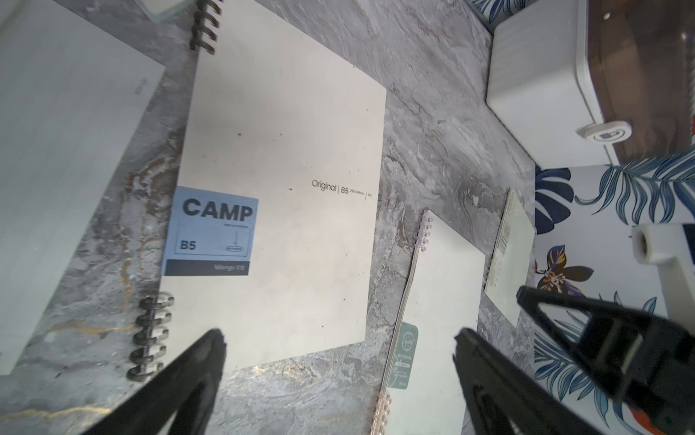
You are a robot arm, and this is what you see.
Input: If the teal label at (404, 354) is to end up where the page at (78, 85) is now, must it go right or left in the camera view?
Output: left
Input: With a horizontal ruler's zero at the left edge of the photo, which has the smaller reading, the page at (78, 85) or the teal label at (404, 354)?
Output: the page
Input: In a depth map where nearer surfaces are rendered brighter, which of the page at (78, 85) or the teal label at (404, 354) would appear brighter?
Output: the page
